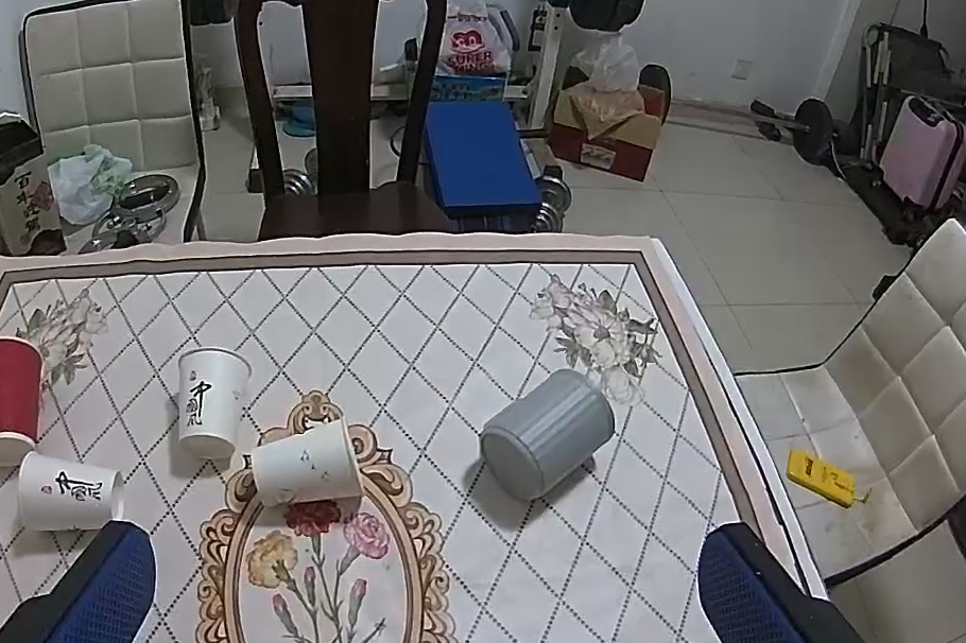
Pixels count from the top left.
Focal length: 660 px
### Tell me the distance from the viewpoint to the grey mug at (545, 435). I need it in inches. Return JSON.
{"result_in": 21.3}

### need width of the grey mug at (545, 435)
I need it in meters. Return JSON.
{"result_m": 0.083}

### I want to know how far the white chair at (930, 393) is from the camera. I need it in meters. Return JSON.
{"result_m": 0.864}

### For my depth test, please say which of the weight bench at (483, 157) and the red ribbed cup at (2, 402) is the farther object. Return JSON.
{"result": "weight bench"}

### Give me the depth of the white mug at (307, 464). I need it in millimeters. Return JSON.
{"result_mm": 524}

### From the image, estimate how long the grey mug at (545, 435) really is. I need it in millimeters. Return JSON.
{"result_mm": 125}

